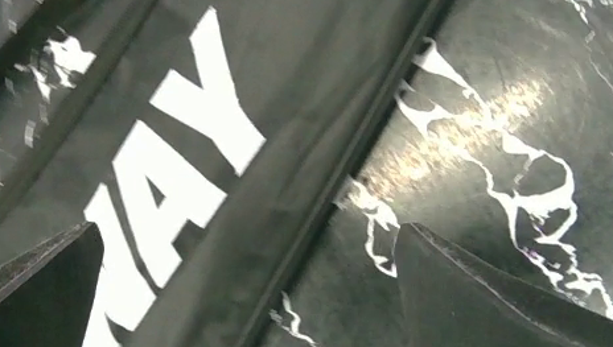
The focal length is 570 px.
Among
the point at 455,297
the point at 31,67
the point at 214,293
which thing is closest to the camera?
the point at 455,297

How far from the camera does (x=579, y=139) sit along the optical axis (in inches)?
7.80

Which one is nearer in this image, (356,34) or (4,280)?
(4,280)

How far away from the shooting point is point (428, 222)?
21.5 cm

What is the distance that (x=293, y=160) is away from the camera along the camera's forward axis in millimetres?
219

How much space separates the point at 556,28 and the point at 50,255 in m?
0.18

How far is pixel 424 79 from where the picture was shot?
21.6 cm

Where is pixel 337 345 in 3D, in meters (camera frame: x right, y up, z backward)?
(0.011, -0.067, -0.226)

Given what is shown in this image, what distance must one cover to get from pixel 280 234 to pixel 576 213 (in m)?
0.10

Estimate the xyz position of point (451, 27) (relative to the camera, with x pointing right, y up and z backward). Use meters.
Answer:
(0.052, 0.054, -0.213)

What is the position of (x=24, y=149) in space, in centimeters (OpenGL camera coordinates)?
(-14.8, 1.2, -28.7)

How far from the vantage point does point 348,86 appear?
0.708 feet

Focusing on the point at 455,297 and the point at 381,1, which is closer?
the point at 455,297

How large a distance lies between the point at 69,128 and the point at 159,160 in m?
0.07

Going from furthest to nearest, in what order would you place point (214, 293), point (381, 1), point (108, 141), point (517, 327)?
point (108, 141)
point (214, 293)
point (381, 1)
point (517, 327)

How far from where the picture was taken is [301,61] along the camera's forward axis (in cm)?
21.9

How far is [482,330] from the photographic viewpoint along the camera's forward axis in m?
0.10

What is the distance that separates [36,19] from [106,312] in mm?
154

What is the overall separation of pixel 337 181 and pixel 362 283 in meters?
0.04

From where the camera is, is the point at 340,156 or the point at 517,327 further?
the point at 340,156

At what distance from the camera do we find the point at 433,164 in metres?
0.21

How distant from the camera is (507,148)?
0.675 feet
